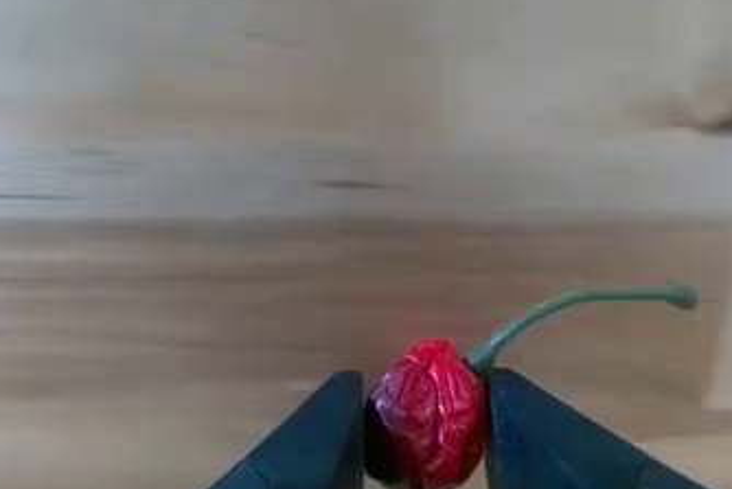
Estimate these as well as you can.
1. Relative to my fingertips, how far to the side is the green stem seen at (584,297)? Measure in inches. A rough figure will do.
Right: 1 inch
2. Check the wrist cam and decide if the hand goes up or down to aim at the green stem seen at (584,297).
Up
